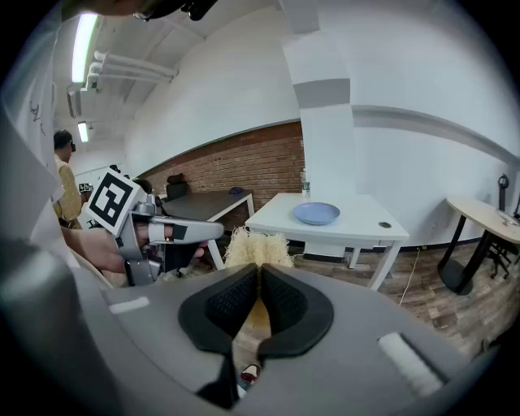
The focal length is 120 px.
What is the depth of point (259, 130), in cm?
119.2
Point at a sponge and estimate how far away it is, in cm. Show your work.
Pixel: (258, 249)
Opposite edges: (227, 247), (288, 246)
Size in pixels = √((288 - 227)² + (247 - 246)²) = 61 px
Real size ≈ 6.3 cm
Distance from the camera = focal length × real size / size in pixels = 120 × 6.3 / 61 = 12.4 cm
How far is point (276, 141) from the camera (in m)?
1.171
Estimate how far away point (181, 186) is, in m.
1.929
